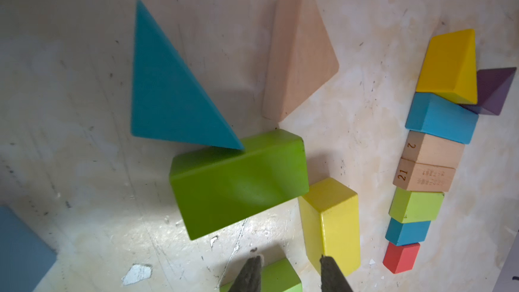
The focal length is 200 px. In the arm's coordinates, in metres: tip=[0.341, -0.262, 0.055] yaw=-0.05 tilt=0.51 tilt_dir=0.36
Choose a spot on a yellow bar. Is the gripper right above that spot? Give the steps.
Yellow bar: pixel (332, 223)
Going straight down, the gripper lands at: (257, 221)
Error right in the image ≈ 0.039 m
Error up in the image ≈ 0.004 m
Image right, in the arm's axes = (cos(yaw), sin(yaw)) = (cos(-0.05), sin(-0.05)) = (0.999, -0.050)
Image up, in the arm's axes = (-sin(yaw), cos(yaw)) = (0.050, 0.999)
Move = error right × image right + error up × image up = 0.039 × (0.999, -0.050) + 0.004 × (0.050, 0.999) = (0.039, 0.002) m
New position = tip + move = (0.341, -0.262) + (0.039, 0.002) = (0.380, -0.260) m
Distance to move = √(0.039² + 0.002²) = 0.039 m
Lined up (within 0.02 m)? 0.039 ≥ 0.02, so no
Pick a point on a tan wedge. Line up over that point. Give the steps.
Tan wedge: pixel (296, 56)
Going straight down, the gripper lands at: (257, 221)
Error right in the image ≈ 0.013 m
Error up in the image ≈ 0.090 m
Image right, in the arm's axes = (cos(yaw), sin(yaw)) = (cos(-0.05), sin(-0.05)) = (0.999, -0.050)
Image up, in the arm's axes = (-sin(yaw), cos(yaw)) = (0.050, 0.999)
Move = error right × image right + error up × image up = 0.013 × (0.999, -0.050) + 0.090 × (0.050, 0.999) = (0.017, 0.089) m
New position = tip + move = (0.341, -0.262) + (0.017, 0.089) = (0.358, -0.173) m
Distance to move = √(0.017² + 0.089²) = 0.091 m
Already lined up (within 0.02 m)? 0.091 ≥ 0.02, so no
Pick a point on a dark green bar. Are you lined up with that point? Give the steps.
Dark green bar: pixel (239, 180)
Going straight down, the gripper lands at: (257, 221)
Error right in the image ≈ -0.016 m
Error up in the image ≈ 0.040 m
Image right, in the arm's axes = (cos(yaw), sin(yaw)) = (cos(-0.05), sin(-0.05)) = (0.999, -0.050)
Image up, in the arm's axes = (-sin(yaw), cos(yaw)) = (0.050, 0.999)
Move = error right × image right + error up × image up = -0.016 × (0.999, -0.050) + 0.040 × (0.050, 0.999) = (-0.014, 0.041) m
New position = tip + move = (0.341, -0.262) + (-0.014, 0.041) = (0.327, -0.221) m
Distance to move = √((-0.014)² + 0.041²) = 0.043 m
Lined up (within 0.02 m)? 0.043 ≥ 0.02, so no
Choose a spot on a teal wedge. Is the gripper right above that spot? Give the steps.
Teal wedge: pixel (167, 88)
Going straight down, the gripper lands at: (257, 221)
Error right in the image ≈ -0.039 m
Error up in the image ≈ 0.077 m
Image right, in the arm's axes = (cos(yaw), sin(yaw)) = (cos(-0.05), sin(-0.05)) = (0.999, -0.050)
Image up, in the arm's axes = (-sin(yaw), cos(yaw)) = (0.050, 0.999)
Move = error right × image right + error up × image up = -0.039 × (0.999, -0.050) + 0.077 × (0.050, 0.999) = (-0.035, 0.079) m
New position = tip + move = (0.341, -0.262) + (-0.035, 0.079) = (0.306, -0.183) m
Distance to move = √((-0.035)² + 0.079²) = 0.086 m
Lined up (within 0.02 m)? 0.086 ≥ 0.02, so no
